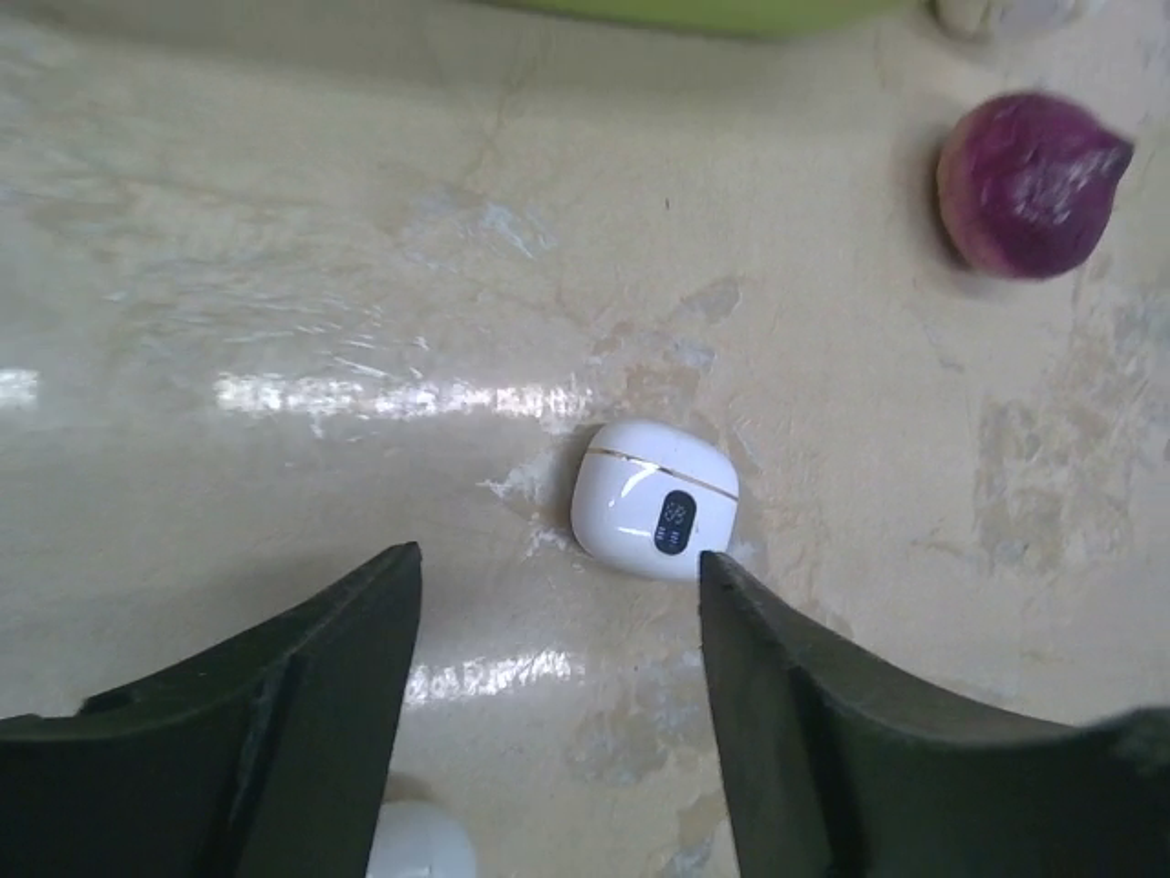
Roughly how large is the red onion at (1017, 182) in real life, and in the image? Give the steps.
Actual size ~ 6.7 cm
Endpoints: (941, 154), (1107, 217)
Size in pixels = sqrt((1107 - 941)**2 + (217 - 154)**2) = 178 px
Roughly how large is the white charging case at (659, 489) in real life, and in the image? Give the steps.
Actual size ~ 4.3 cm
Endpoints: (635, 573), (676, 431)
Size in pixels = sqrt((676 - 635)**2 + (573 - 431)**2) = 148 px
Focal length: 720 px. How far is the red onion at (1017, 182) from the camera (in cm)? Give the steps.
Distance from the camera = focal length * actual size / size in pixels = 720 * 6.7 / 178 = 27.1 cm
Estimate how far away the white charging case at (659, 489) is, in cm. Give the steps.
Distance from the camera = focal length * actual size / size in pixels = 720 * 4.3 / 148 = 20.9 cm
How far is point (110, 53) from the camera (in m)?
0.162
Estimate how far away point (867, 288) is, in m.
0.285
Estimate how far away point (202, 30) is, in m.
0.171
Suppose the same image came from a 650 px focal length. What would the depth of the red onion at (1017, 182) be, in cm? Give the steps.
Distance from the camera = focal length * actual size / size in pixels = 650 * 6.7 / 178 = 24.5 cm
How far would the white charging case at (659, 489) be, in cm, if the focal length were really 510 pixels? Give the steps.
Distance from the camera = focal length * actual size / size in pixels = 510 * 4.3 / 148 = 14.8 cm
